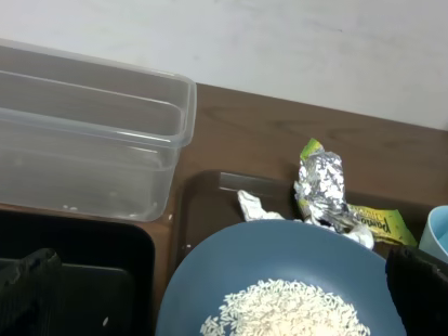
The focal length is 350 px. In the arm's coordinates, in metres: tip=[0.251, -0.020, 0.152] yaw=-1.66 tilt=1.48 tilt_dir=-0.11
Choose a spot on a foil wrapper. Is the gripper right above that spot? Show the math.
Foil wrapper: at (320, 190)
Where the gripper would land: below the image
Gap right in the image ≈ 0.135 m
Gap up in the image ≈ 0.221 m
Image right, in the arm's axes = (cos(yaw), sin(yaw)) = (cos(-1.66), sin(-1.66)) = (-0.089, -0.996)
Image up, in the arm's axes = (-sin(yaw), cos(yaw)) = (0.996, -0.089)
Move = gap right × image right + gap up × image up = 0.135 × (-0.089, -0.996) + 0.221 × (0.996, -0.089) = (0.208, -0.154) m
New position = tip + move = (0.251, -0.020) + (0.208, -0.154) = (0.459, -0.174) m
Distance to move = √(0.208² + (-0.154)²) = 0.259 m
Lined up (within 0.02 m)? 0.259 ≥ 0.02, so no
